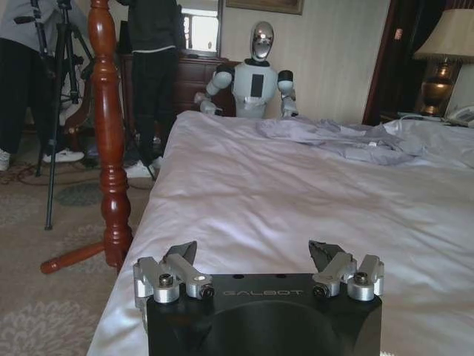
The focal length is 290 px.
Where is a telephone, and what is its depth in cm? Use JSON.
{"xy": [463, 116], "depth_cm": 197.3}
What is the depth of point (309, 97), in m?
3.440
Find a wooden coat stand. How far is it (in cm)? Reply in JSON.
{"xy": [109, 129], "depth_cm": 98.0}
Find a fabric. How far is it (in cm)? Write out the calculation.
Position in the image: (359, 142)
Opposite edges: (257, 123), (422, 152)
Size in pixels = √((422 - 257)² + (152 - 123)²) = 168 px
Real size ≈ 60.6 cm
Distance from the camera = focal length · real size / size in pixels = 290 · 60.6 / 168 = 104.6 cm
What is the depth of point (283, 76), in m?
1.912
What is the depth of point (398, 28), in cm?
312.2
